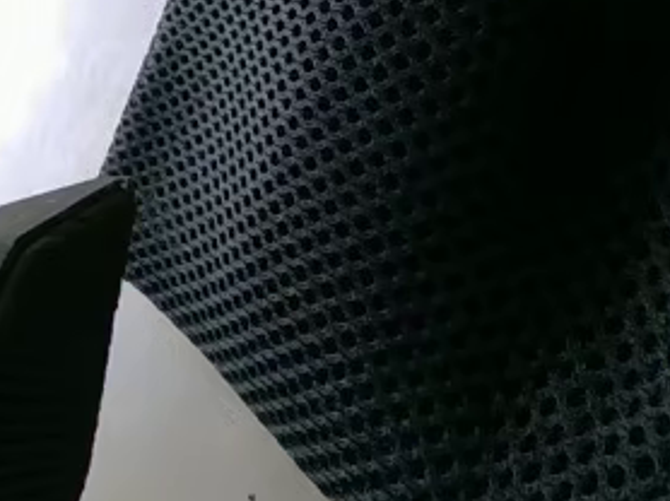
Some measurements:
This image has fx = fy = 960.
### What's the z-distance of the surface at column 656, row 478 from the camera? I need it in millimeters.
82 millimeters

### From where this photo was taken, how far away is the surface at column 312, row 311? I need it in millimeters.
123 millimeters

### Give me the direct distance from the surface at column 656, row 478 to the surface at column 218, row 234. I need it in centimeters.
7.8 centimeters

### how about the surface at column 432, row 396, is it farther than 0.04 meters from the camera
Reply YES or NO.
YES

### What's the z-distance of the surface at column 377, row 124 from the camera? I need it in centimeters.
11.8 centimeters

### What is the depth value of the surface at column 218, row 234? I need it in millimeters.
142 millimeters

